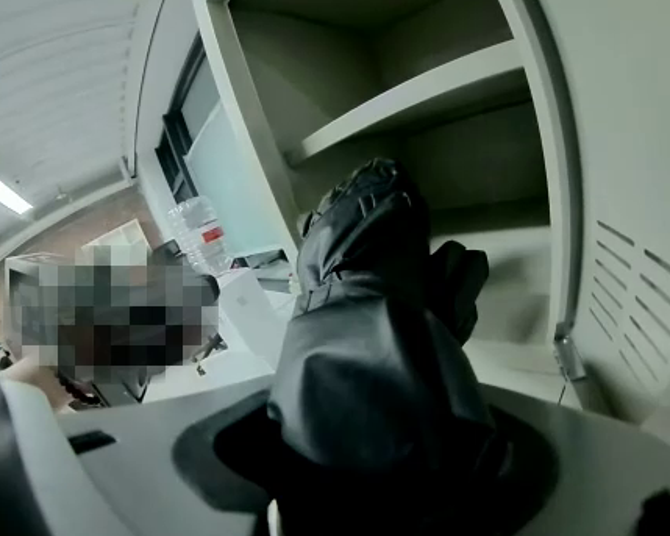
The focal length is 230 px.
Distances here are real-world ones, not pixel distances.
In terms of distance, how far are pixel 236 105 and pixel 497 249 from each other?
0.37 meters

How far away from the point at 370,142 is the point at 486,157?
25.3 cm

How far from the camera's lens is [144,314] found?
15.4 cm

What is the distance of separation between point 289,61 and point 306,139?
0.14 meters

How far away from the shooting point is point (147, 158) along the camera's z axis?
9.220 ft

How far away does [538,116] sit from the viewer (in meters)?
0.08

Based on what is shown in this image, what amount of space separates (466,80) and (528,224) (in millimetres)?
295

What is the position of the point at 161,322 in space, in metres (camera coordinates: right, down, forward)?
(-0.136, 0.044, 0.164)

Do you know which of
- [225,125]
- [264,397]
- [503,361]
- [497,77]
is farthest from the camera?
[225,125]

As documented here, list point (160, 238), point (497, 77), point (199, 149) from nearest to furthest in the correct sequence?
point (497, 77) < point (199, 149) < point (160, 238)

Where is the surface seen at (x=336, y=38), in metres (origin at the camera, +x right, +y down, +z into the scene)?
(-0.007, -0.423, 0.326)

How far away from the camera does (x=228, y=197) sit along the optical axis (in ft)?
6.60

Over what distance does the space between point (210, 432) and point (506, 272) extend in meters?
0.30

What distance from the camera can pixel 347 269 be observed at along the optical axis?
4.68 inches

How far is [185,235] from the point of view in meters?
1.17

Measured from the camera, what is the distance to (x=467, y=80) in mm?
119

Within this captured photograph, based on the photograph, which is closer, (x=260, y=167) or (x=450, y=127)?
(x=260, y=167)

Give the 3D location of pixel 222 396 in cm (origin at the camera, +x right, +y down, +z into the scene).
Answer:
(-4.4, 5.0, 8.3)

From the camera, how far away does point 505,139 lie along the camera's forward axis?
36.4 centimetres

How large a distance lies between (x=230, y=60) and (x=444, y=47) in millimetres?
424

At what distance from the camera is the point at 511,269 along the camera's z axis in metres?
0.23

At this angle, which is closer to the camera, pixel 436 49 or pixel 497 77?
pixel 497 77

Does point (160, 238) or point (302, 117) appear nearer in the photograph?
point (302, 117)
